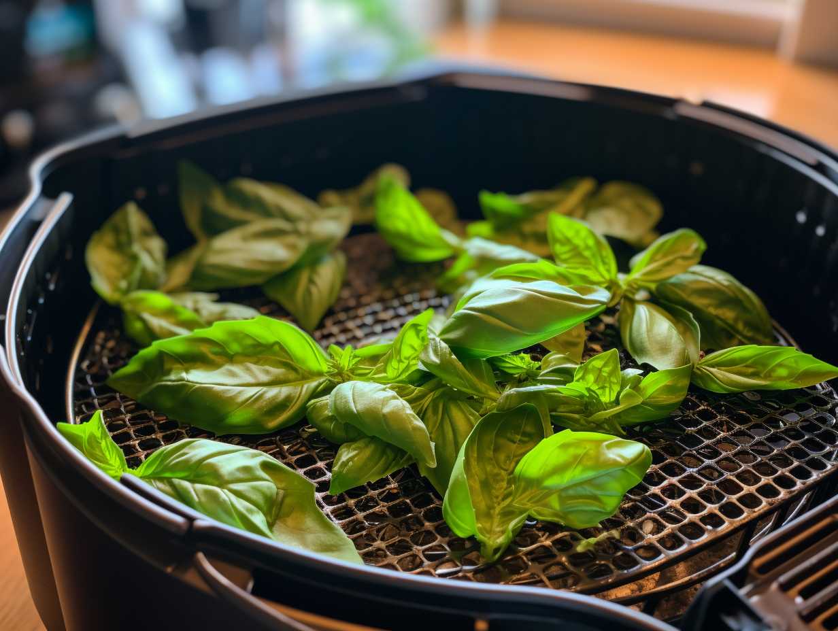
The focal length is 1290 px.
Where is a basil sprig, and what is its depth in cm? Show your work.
Location: (226, 486)
Edge pixels: (60, 423), (361, 561)
Size in pixels = sqrt((361 - 60)**2 + (561 - 423)**2) = 331 px
Actual size ~ 9.3 cm
Depth = focal length * actual size / size in pixels = 1290 * 9.3 / 331 = 36.2 cm
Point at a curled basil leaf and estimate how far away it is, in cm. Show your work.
Location: (228, 376)
Edge pixels: (108, 383), (326, 370)
Size in pixels = sqrt((326 - 108)**2 + (383 - 370)**2) = 218 px
Actual size ~ 6.8 cm
Depth = focal length * actual size / size in pixels = 1290 * 6.8 / 218 = 40.2 cm
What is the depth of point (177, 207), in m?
0.50
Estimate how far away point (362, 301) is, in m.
0.49
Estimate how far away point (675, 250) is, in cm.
43.2
